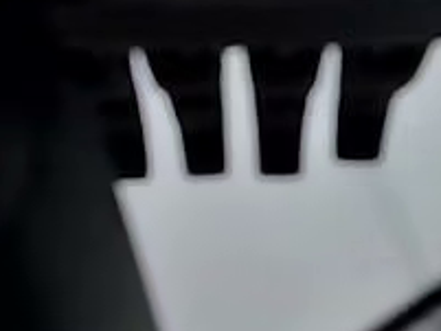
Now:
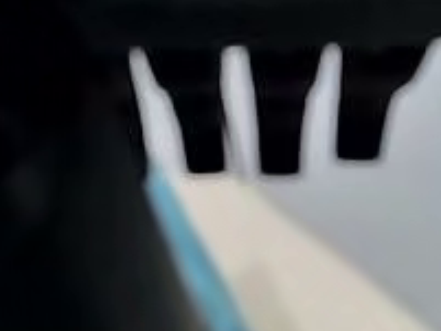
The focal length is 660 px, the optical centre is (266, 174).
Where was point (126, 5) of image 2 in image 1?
on the gripper
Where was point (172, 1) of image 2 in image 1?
on the gripper
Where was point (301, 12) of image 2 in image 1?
on the gripper
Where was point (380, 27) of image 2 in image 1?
on the gripper
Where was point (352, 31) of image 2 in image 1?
on the gripper
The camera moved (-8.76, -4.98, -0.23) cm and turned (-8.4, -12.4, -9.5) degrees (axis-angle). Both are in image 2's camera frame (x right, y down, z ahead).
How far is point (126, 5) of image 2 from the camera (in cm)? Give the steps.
Same point in image 1: it moves with the camera, so can't triangulate
Depth ≈ 6.0 cm
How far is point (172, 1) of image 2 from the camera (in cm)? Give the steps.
Same point in image 1: it moves with the camera, so can't triangulate
Depth ≈ 6.0 cm
